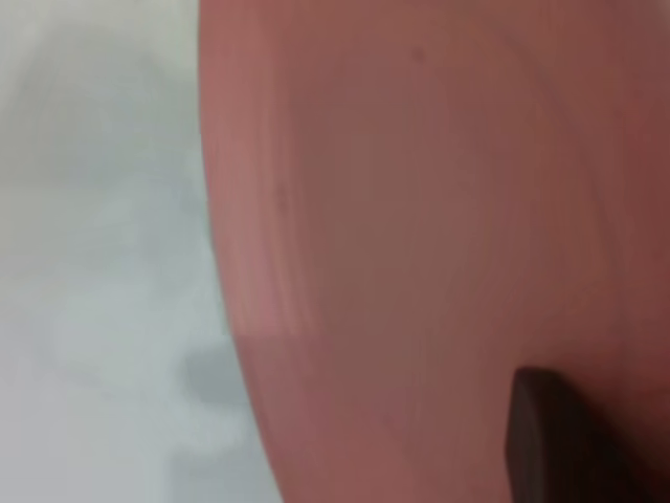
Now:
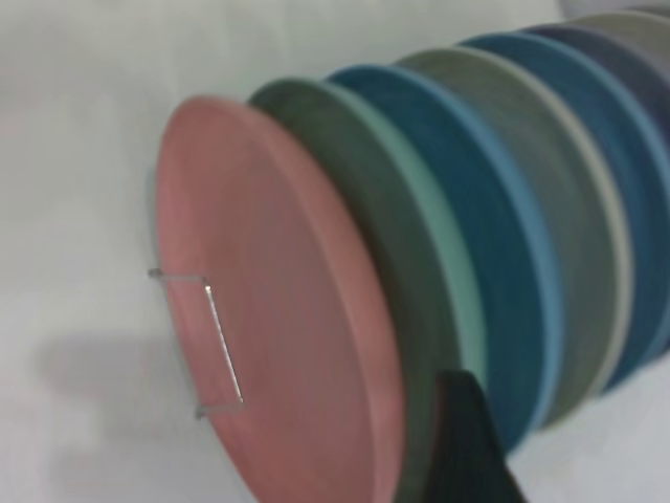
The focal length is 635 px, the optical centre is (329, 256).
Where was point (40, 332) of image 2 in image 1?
[115, 313]
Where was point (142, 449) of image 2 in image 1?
[229, 414]
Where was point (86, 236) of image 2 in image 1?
[144, 215]
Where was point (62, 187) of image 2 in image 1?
[114, 171]
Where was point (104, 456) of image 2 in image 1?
[193, 425]
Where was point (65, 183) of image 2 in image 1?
[116, 167]
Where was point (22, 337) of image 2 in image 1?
[99, 320]
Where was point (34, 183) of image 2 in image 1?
[87, 172]
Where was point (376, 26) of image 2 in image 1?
out of view
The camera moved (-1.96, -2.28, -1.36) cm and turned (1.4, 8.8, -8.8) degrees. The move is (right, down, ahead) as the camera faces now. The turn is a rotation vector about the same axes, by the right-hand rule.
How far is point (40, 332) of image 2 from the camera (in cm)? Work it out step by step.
Match in image 1: (115, 313)
Lens distortion: small
Without the rotation = (115, 313) rotated by (-1.4, -8.8, 8.8) degrees = (-9, 289)
Parallax in x = -9 - 40 = -49 px
Pixels from centre = -9 - 329 = -338 px
Depth = (focal length * move right - pixels from centre * move ahead) / parallax = (635 * (-1.96) - (-338) * (-1.36)) / (-49) = (-1244.6 - 459.68) / (-49) = -1704.28 / (-49) = 34.8 cm
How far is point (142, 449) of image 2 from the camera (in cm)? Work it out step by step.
Match in image 1: (229, 414)
Lens distortion: small
Without the rotation = (229, 414) rotated by (-1.4, -8.8, 8.8) degrees = (99, 412)
Parallax in x = 99 - 142 = -43 px
Pixels from centre = 99 - 329 = -230 px
Depth = (focal length * move right - pixels from centre * move ahead) / parallax = (635 * (-1.96) - (-230) * (-1.36)) / (-43) = (-1244.6 - 312.8) / (-43) = -1557.4 / (-43) = 36.2 cm
